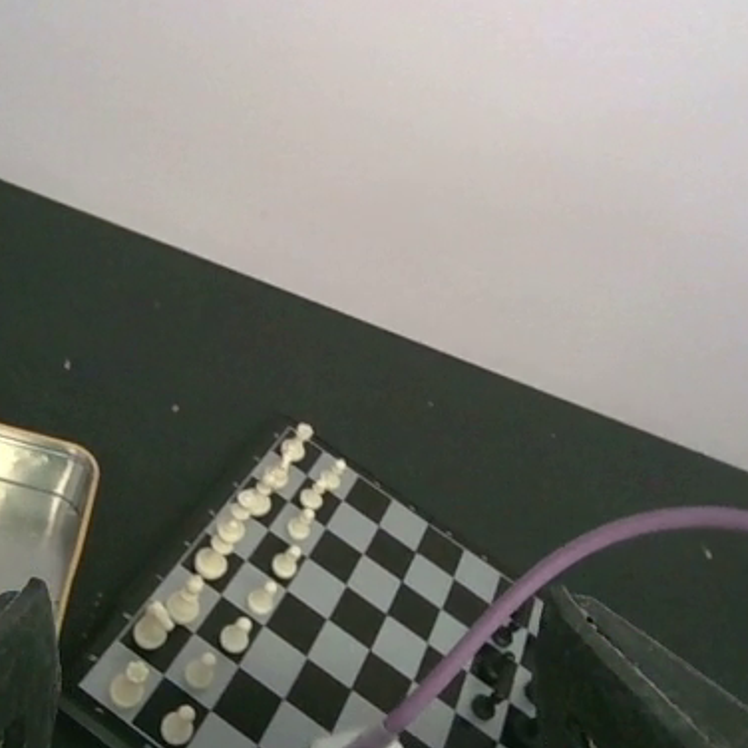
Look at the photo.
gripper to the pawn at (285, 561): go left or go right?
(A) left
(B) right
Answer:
(A)
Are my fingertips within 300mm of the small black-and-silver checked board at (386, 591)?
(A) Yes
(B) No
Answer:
(B)
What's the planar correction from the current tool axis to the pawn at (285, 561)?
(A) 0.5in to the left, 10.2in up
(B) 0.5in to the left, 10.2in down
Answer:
(B)
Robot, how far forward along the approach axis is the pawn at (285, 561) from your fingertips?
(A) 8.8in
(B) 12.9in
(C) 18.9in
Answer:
(B)
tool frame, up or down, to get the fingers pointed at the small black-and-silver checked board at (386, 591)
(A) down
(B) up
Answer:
(A)
